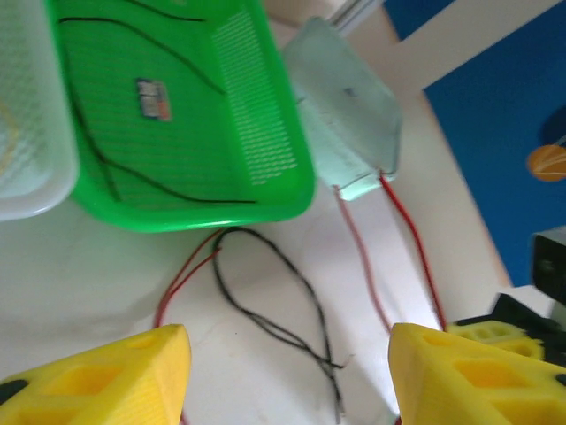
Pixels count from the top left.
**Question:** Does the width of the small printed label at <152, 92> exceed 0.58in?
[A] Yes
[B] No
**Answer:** A

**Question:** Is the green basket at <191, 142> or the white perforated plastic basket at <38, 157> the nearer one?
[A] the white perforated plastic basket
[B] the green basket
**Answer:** A

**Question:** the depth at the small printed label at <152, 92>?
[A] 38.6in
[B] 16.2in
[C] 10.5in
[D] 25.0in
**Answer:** B

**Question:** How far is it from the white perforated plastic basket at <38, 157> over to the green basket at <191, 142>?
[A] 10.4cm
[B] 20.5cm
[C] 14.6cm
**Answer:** B

